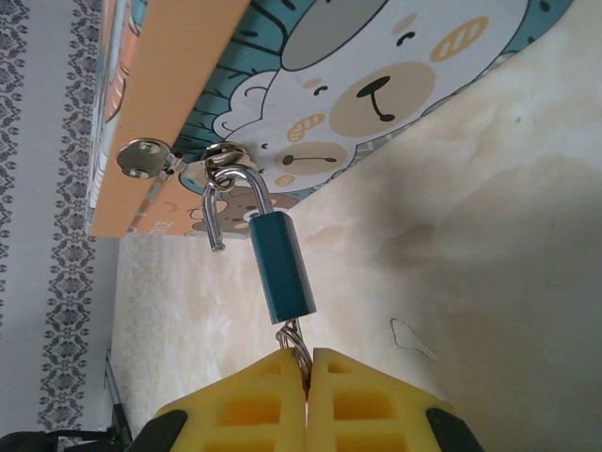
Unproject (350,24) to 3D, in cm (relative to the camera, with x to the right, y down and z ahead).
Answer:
(0.9, -3.8, 6.8)

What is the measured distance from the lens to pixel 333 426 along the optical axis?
5.9cm

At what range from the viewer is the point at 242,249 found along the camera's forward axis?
0.645ft

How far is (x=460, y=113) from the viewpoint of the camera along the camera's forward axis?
90 mm

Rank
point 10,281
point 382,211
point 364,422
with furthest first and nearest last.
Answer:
point 10,281, point 382,211, point 364,422

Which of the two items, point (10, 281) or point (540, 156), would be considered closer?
point (540, 156)

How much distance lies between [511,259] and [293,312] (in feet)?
0.158

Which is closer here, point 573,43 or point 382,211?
point 573,43

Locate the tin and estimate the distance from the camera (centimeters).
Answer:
[376,76], 8.2 centimeters

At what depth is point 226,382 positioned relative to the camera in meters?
0.074

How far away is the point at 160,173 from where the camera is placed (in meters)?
0.113

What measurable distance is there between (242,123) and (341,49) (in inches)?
1.26

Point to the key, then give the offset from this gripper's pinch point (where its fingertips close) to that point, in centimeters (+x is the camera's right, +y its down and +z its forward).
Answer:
[294, 337], offset (-0.2, -0.9, -0.4)

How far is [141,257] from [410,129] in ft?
1.394

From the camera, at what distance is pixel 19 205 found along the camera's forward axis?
2.106 feet

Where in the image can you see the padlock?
[280,269]

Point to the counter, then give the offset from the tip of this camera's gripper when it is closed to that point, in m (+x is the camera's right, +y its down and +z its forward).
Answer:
[469, 235], offset (0.039, -0.034, -0.008)

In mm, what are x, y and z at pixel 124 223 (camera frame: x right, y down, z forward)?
(-69, -2, 144)

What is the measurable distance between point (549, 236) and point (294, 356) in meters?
0.059

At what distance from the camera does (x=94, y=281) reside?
70.3cm

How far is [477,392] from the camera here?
0.267 ft
